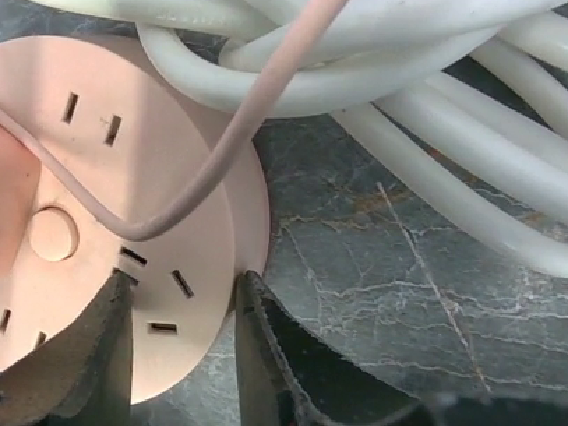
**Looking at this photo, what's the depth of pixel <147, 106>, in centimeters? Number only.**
14

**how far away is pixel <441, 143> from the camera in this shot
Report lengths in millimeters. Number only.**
100

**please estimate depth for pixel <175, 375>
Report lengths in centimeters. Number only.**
15

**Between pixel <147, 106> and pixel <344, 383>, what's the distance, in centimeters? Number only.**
8

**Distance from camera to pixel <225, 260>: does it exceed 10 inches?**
No

